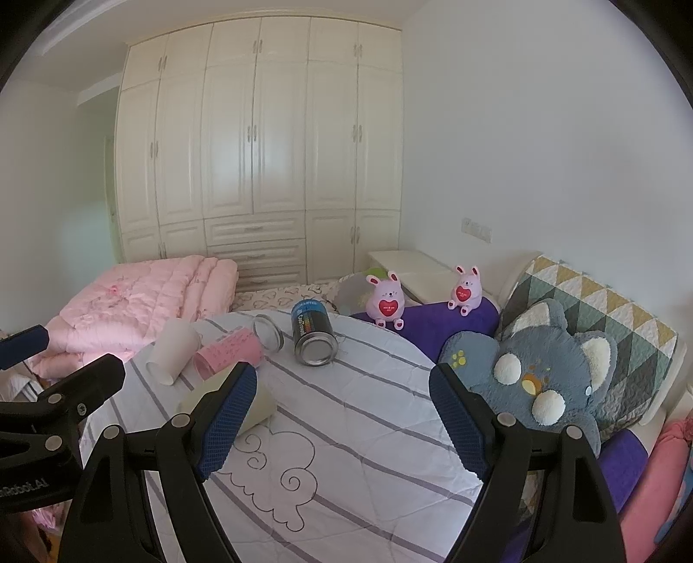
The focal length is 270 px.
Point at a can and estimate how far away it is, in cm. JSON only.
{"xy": [313, 332], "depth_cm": 37.4}
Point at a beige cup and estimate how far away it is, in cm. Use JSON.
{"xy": [260, 409], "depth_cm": 26.8}
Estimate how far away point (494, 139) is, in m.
0.978
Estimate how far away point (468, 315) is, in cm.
82.5
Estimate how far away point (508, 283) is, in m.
0.872
